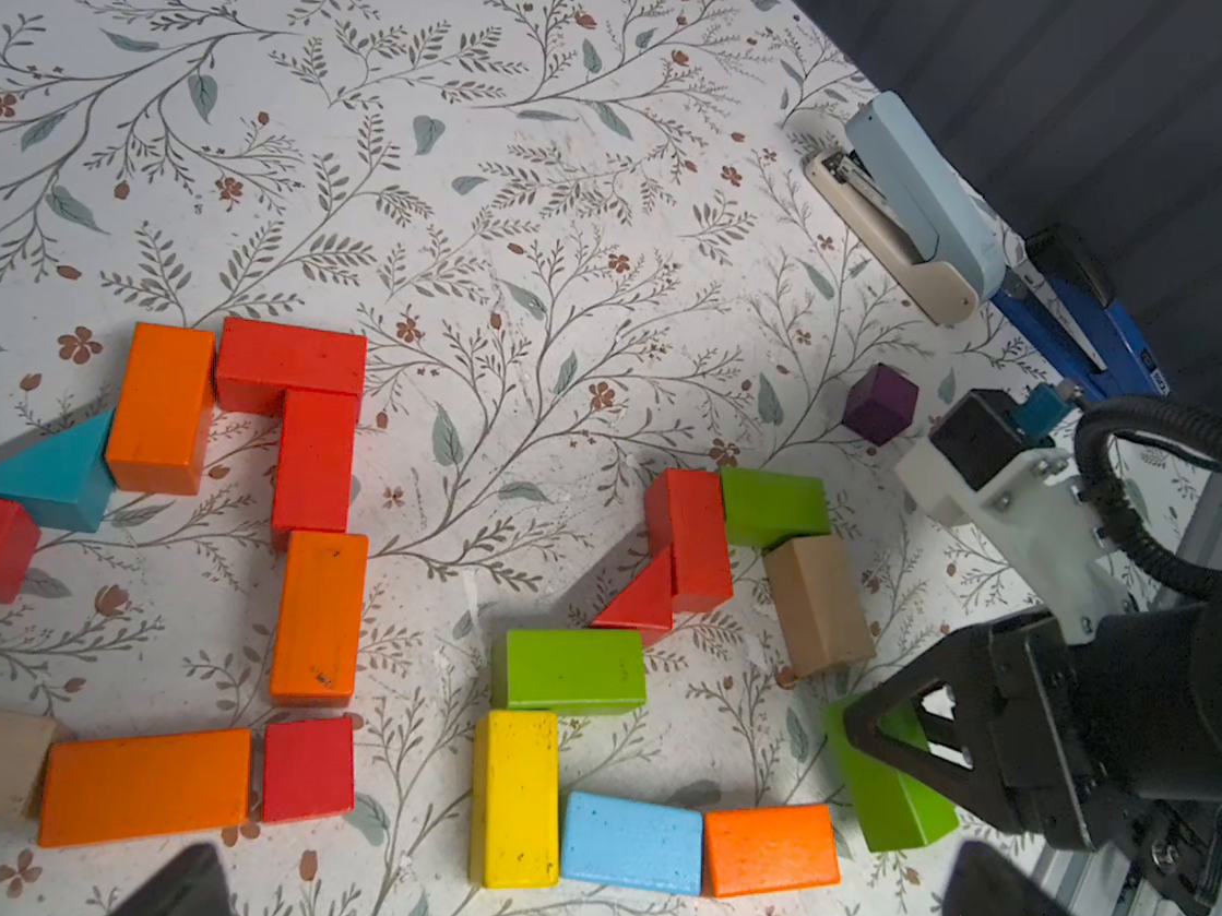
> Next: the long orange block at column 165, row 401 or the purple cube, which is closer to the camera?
The long orange block.
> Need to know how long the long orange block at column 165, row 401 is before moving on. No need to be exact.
6 cm.
